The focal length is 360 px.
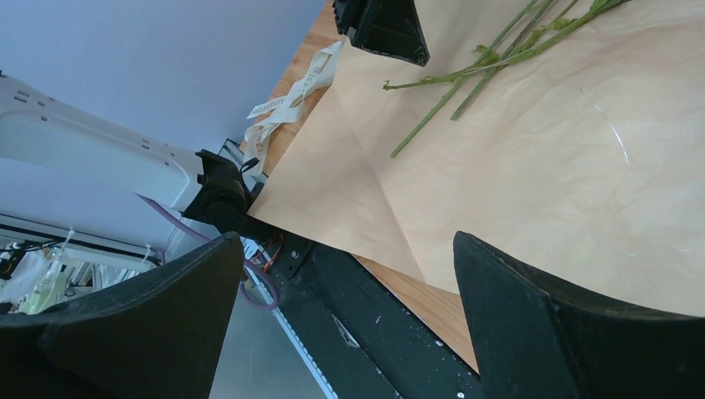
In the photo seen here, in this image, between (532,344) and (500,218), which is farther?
(500,218)

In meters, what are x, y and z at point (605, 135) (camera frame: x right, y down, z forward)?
(0.208, -0.051, 0.285)

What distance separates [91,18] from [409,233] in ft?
1.915

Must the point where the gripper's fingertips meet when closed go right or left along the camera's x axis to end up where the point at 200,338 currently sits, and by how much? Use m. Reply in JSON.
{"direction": "left", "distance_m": 0.039}

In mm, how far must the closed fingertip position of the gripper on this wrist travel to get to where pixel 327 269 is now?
300

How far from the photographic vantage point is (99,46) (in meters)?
0.566

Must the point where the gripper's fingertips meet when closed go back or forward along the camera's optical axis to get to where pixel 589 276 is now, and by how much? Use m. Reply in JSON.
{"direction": "forward", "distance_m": 0.115}

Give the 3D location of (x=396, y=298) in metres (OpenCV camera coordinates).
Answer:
(0.049, 0.104, 0.369)

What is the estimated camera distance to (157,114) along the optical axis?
0.657 meters

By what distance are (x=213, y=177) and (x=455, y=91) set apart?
0.980ft

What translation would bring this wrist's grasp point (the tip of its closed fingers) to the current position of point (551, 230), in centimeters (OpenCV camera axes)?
(17.2, 0.9, 14.2)

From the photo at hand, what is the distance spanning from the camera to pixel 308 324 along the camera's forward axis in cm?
42.6

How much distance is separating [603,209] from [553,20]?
8.06 inches

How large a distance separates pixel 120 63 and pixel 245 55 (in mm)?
214

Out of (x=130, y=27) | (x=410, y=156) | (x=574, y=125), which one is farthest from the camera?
(x=130, y=27)

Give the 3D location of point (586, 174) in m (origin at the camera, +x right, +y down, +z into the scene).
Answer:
(0.192, -0.019, 0.286)

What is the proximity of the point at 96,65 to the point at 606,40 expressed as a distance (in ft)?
2.281

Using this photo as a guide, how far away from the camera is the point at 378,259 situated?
383mm

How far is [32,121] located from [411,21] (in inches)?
13.80

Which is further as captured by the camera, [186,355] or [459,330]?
[459,330]

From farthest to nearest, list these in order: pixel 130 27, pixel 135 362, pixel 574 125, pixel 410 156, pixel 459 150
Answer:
pixel 130 27 > pixel 410 156 > pixel 459 150 > pixel 574 125 > pixel 135 362

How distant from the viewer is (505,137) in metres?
0.345

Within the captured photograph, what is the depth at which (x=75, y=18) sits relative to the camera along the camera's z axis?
535 millimetres

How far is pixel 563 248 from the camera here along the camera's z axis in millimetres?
282

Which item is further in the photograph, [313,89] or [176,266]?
[313,89]

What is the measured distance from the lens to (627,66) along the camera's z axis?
0.293m

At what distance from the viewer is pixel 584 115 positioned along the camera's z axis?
0.987 ft
